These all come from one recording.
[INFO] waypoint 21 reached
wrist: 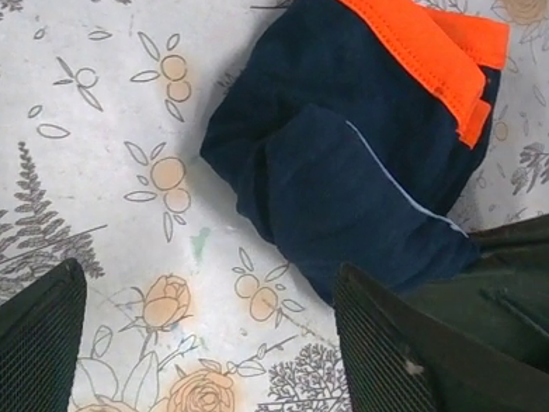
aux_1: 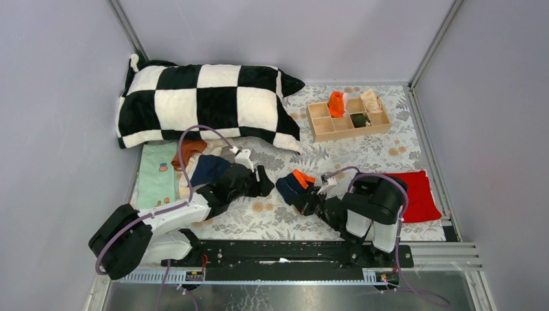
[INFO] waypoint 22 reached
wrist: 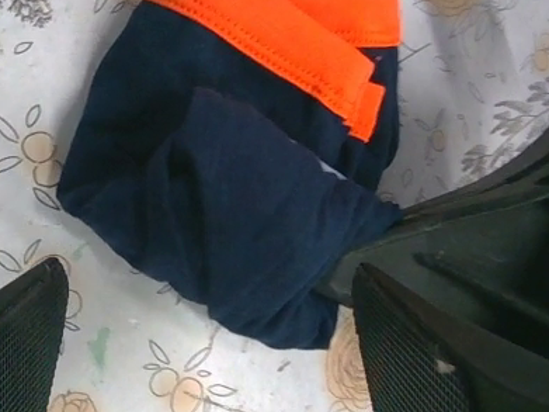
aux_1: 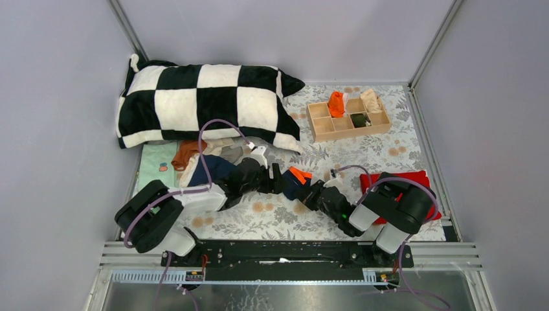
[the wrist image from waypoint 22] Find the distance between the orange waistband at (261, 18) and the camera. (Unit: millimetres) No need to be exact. 174 millimeters.
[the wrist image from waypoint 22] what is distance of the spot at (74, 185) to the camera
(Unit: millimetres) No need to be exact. 166 millimeters.
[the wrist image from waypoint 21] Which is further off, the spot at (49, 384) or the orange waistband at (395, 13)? The orange waistband at (395, 13).
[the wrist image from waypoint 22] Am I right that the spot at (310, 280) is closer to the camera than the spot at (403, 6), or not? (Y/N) Y.
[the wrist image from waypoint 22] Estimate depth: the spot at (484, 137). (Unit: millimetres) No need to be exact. 285 millimeters.
